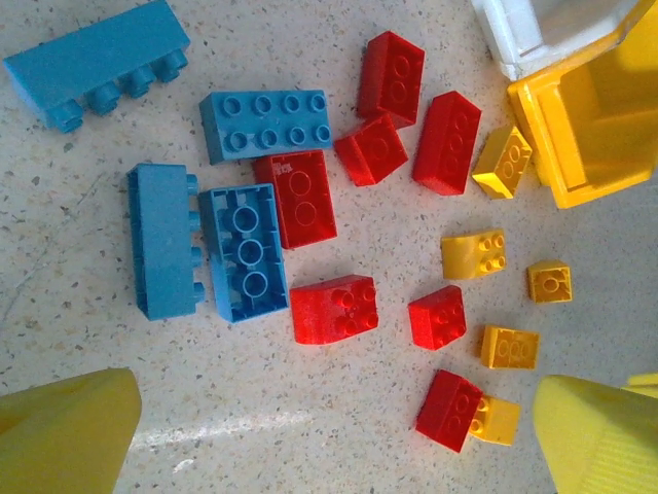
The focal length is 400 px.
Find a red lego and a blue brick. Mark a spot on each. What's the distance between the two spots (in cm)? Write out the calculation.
Red lego: pixel (448, 134), depth ≈ 26.8 cm
Blue brick: pixel (252, 124), depth ≈ 19.5 cm
Offset across the image ≈ 11.9 cm
Depth offset = 26.8 - 19.5 = 7.3 cm
Total distance = sqrt(offset across the image^2 + depth offset^2) = sqrt(11.9^2 + 7.3^2) = 14.0 cm
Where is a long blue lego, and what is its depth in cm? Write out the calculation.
Pixel: (115, 56)
Opposite edges: (23, 100), (186, 37)
Span in the image = sqrt((186 - 23)^2 + (100 - 37)^2) = 175 px
Real span ≈ 6.5 cm
Depth = focal length * real span / span in the image = 400 * 6.5 / 175 = 14.9 cm
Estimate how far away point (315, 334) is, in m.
0.226
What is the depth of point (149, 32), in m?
0.157
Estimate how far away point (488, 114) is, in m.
0.326
